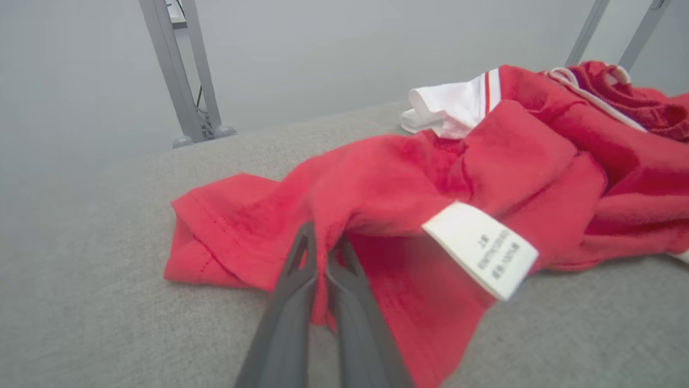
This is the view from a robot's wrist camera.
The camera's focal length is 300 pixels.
Q1. Right or left: which way would the white label near (493, 254) need to move to be horizontally centred in the frame?
1) left
2) right
A1. 1

Q2. Does the garment near (582, 210) have to move left or right to be centred horizontally in the picture?
1) left
2) right
A2. 1

Q3. Depth from the camera, the garment near (582, 210) as reference: is the white label near (493, 254) farther or closer?
1) farther
2) closer
A3. 2

Q4. Is the width of the white label near (493, 254) small enough for fingers that open to 6 cm?
1) No
2) Yes
A4. 2

